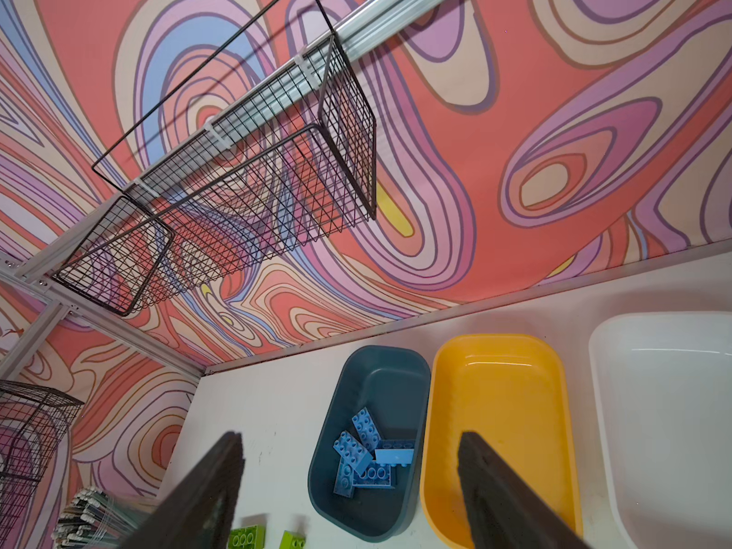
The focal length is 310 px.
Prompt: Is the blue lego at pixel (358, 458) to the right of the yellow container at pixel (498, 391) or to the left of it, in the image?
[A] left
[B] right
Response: [A]

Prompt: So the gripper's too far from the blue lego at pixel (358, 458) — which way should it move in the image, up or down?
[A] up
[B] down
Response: [B]

